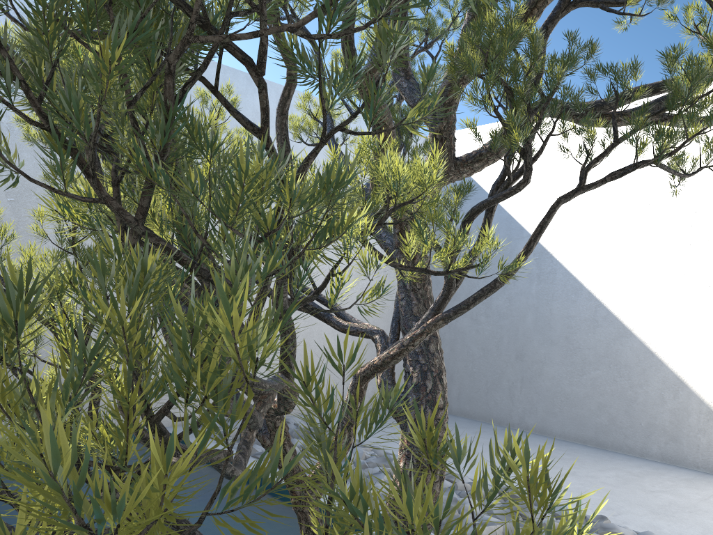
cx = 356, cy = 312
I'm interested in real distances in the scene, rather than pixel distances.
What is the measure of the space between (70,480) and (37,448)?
3 centimetres

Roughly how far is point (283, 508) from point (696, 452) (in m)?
3.00

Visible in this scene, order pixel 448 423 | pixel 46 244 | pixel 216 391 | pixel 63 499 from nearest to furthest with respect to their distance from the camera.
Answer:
pixel 63 499, pixel 216 391, pixel 46 244, pixel 448 423

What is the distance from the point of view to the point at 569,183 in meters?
5.11

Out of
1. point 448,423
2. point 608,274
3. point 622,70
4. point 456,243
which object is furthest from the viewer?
point 448,423

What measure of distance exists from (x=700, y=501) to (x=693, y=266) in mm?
1684

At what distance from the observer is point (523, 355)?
17.6 ft

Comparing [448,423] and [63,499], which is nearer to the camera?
[63,499]

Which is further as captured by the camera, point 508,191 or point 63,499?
point 508,191

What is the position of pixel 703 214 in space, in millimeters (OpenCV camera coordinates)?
(2445, -685, 4338)

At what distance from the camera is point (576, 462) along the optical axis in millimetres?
4294

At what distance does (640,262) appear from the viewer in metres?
4.65

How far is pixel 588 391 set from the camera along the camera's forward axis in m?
4.92

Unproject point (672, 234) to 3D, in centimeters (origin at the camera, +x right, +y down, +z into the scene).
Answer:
(230, -57, 448)

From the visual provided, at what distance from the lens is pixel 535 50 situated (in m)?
1.39

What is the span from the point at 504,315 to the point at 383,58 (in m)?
5.16

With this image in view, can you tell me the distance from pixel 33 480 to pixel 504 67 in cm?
136

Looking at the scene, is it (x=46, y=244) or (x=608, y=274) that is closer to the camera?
(x=46, y=244)

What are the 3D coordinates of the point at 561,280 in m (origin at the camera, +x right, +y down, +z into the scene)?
(1.71, -0.26, 5.13)

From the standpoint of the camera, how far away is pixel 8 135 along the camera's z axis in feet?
12.3

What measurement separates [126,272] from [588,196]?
511 centimetres

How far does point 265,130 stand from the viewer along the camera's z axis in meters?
0.53

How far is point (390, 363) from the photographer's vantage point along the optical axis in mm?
1595
